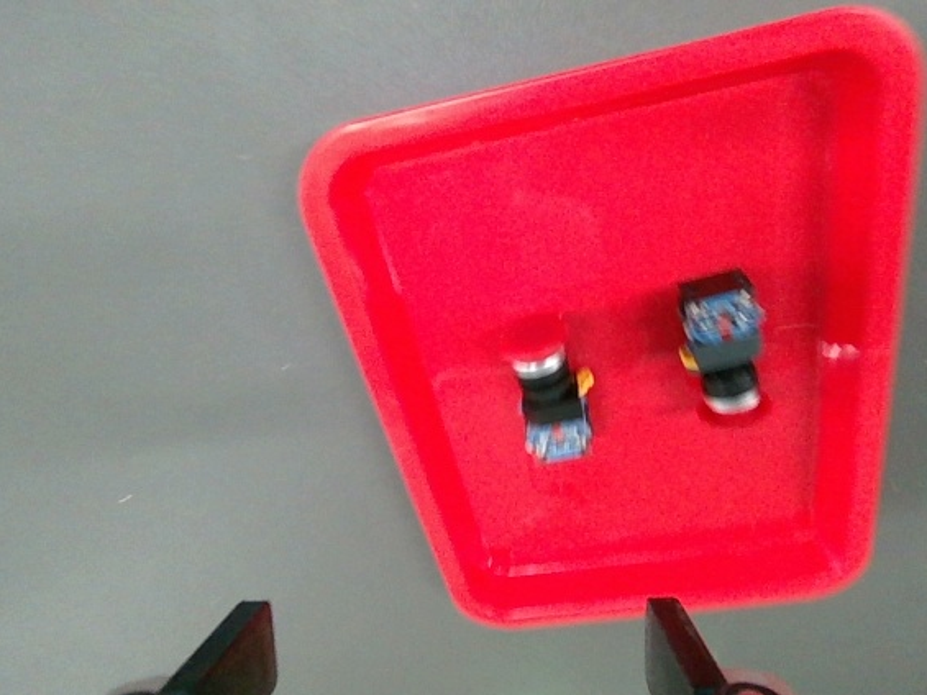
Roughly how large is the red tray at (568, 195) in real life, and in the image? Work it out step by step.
Real size ≈ 26.7 cm
Edges: (377, 407), (902, 283)
Size in the image = sqrt((902 - 377)^2 + (407 - 283)^2) = 539 px
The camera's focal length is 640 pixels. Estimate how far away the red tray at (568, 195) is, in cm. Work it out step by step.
Depth = focal length * real size / size in the image = 640 * 26.7 / 539 = 31.7 cm
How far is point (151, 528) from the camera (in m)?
0.448
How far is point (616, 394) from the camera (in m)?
0.369
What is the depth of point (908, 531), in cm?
41.5
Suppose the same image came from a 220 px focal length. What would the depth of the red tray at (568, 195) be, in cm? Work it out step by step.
Depth = focal length * real size / size in the image = 220 * 26.7 / 539 = 10.9 cm
